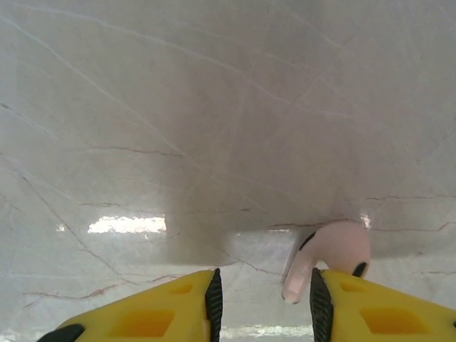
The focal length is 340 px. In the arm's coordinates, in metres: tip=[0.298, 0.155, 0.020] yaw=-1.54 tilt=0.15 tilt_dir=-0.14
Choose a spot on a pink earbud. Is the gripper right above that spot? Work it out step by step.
Pink earbud: pixel (340, 244)
Where the gripper would land: (264, 265)
Offset right in the picture ≈ 0.020 m
Offset up in the picture ≈ 0.009 m
Picture right, in the arm's axes = (cos(yaw), sin(yaw)) = (cos(-1.54), sin(-1.54)) = (0.031, -1.000)
Picture up, in the arm's axes = (-sin(yaw), cos(yaw)) = (1.000, 0.031)
Move = offset right · picture right + offset up · picture up = 0.020 · (0.031, -1.000) + 0.009 · (1.000, 0.031) = (0.010, -0.020) m
New position = tip + move = (0.298, 0.155) + (0.010, -0.020) = (0.308, 0.135) m
Distance to move = √(0.010² + (-0.020)²) = 0.022 m
Lined up (within 0.02 m)? 0.022 ≥ 0.02, so no
